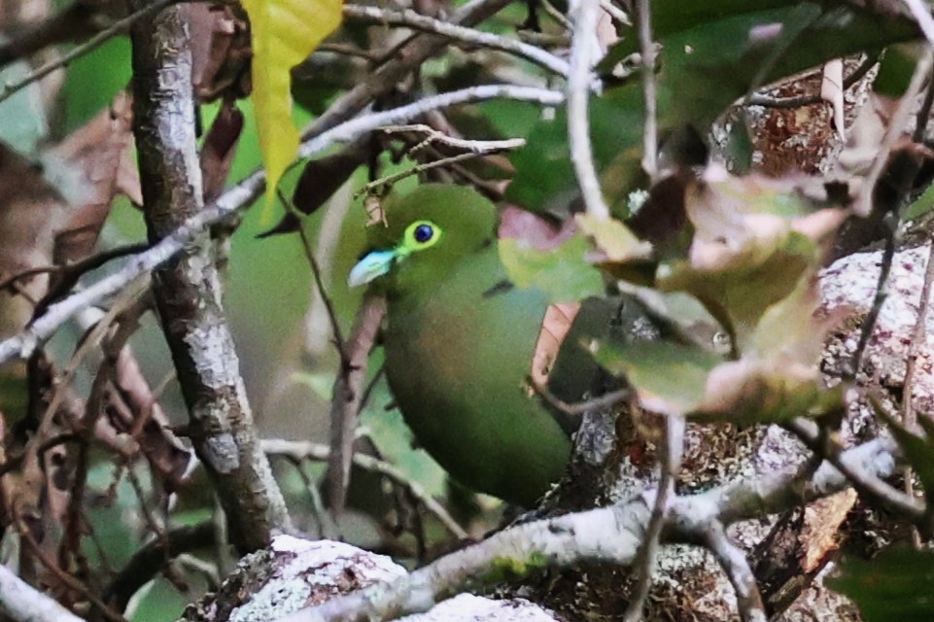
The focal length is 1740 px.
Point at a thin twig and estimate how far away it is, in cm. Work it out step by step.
Position in the image: (869, 190)
Endpoints: (854, 377), (927, 51)
Apparent size = sqrt((927 - 854)^2 + (377 - 51)^2) = 334 px
Real size: about 12.3 cm
Distance from the camera = focal length * real size / apparent size = 1740 * 12.3 / 334 = 64.1 cm
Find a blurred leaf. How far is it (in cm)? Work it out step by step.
Position in the image: (741, 379)
Endpoints: (601, 363), (816, 363)
Apparent size = 816 - 601 = 215 px
Real size: about 7.0 cm
Distance from the camera = focal length * real size / apparent size = 1740 * 7.0 / 215 = 56.7 cm
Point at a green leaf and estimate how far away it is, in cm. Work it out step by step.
Position in the image: (746, 247)
Endpoints: (702, 301), (793, 189)
Apparent size = sqrt((793 - 702)^2 + (301 - 189)^2) = 144 px
Real size: about 4.8 cm
Distance from the camera = focal length * real size / apparent size = 1740 * 4.8 / 144 = 58.0 cm
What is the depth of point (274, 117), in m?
0.658
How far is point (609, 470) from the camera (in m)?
0.861
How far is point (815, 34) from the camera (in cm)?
69.8
